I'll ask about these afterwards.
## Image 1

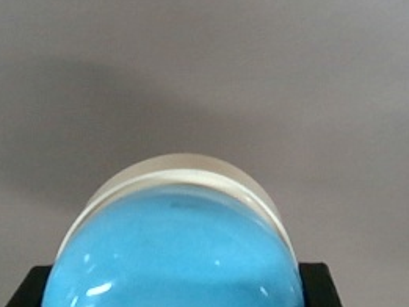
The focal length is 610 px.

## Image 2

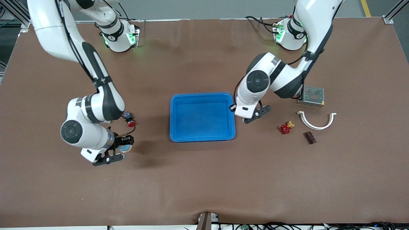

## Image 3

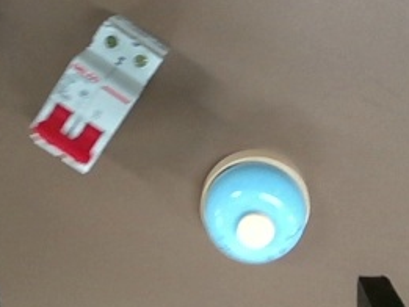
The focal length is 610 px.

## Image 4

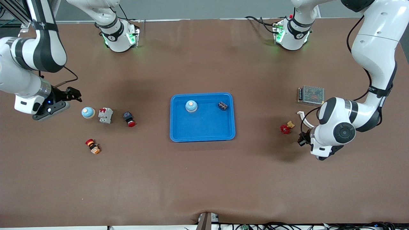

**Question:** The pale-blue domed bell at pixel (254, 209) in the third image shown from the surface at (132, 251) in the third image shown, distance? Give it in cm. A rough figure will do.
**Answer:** 10 cm.

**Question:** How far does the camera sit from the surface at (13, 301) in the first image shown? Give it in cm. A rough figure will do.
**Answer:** 14 cm.

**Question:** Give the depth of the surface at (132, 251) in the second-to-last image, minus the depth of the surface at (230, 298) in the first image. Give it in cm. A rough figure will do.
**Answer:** 27 cm.

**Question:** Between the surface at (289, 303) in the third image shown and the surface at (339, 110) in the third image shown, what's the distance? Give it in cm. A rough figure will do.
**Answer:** 13 cm.

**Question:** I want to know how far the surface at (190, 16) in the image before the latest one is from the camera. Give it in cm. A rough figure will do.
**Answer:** 34 cm.

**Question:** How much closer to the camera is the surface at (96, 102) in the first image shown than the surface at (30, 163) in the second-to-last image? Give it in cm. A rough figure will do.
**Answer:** 11 cm.

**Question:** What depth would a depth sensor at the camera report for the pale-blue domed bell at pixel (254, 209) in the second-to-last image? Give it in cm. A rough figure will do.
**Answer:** 34 cm.

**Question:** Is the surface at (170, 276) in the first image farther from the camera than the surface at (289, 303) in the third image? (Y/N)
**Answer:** N.

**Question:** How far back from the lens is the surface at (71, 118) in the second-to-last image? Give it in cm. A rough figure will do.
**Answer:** 30 cm.

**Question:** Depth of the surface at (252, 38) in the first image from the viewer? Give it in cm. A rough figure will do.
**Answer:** 25 cm.

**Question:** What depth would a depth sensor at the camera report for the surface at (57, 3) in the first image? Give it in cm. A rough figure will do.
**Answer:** 25 cm.

